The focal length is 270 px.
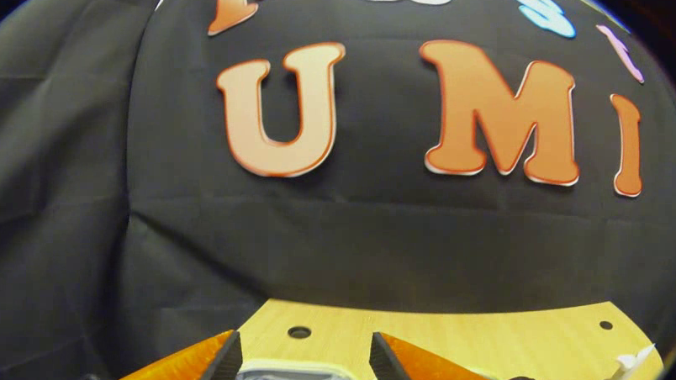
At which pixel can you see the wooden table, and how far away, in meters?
[493,340], 0.452 meters

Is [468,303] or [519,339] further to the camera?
[468,303]

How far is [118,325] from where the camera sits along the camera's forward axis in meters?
0.478

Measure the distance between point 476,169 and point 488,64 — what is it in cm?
26.2

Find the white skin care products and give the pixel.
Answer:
(615,378)

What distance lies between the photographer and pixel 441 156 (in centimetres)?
50.0

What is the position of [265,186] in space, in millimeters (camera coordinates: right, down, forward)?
(-167, -12, 605)

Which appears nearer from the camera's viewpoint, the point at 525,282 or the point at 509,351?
the point at 509,351

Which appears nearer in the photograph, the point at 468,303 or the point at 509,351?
the point at 509,351

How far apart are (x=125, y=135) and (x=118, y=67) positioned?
270 mm

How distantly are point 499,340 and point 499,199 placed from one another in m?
0.367

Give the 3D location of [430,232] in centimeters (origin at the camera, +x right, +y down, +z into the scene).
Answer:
(19.6, 9.6, 53.9)

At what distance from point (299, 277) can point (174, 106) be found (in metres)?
0.627

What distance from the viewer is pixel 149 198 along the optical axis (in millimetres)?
628

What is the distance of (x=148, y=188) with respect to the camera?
630 millimetres

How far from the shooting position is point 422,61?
47.4cm

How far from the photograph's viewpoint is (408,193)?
20.79 inches

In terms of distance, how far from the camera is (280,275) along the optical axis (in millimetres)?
650

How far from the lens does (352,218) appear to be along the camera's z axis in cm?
57.1
